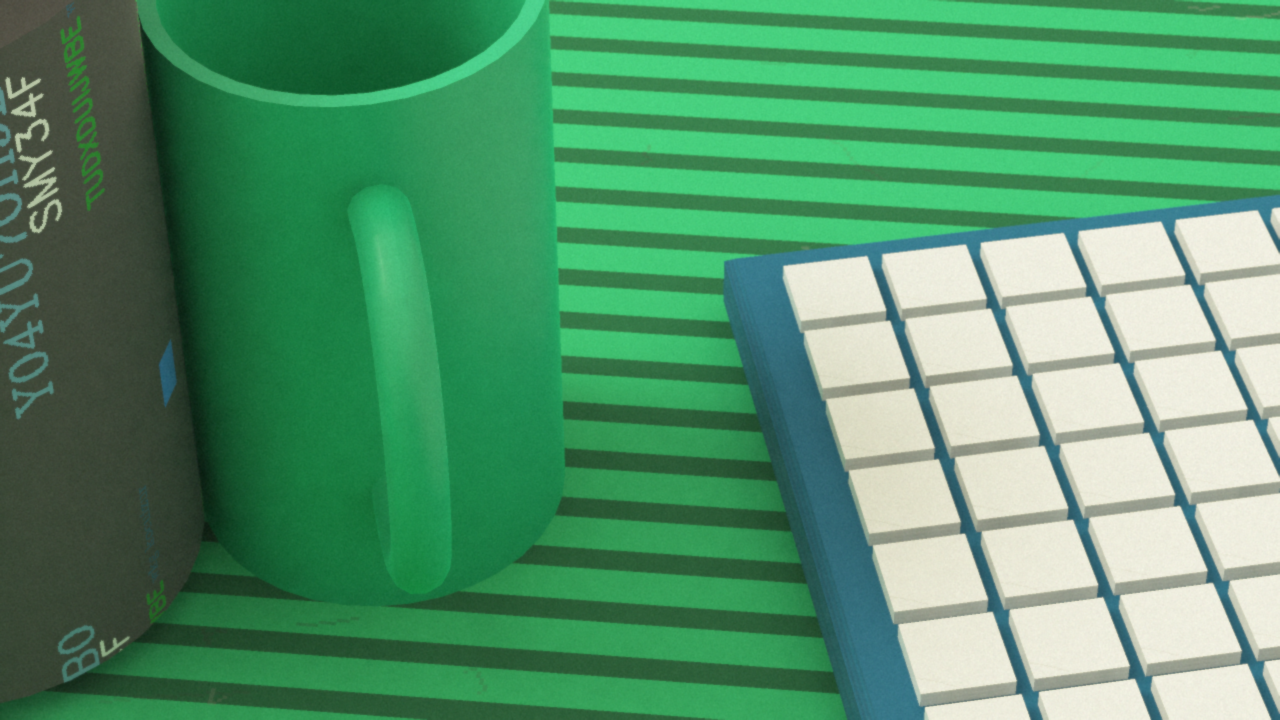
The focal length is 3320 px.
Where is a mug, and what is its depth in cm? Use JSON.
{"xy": [338, 227], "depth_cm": 52.4}
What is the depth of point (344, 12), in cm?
57.3
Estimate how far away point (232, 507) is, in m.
0.58
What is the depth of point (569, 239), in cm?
65.6
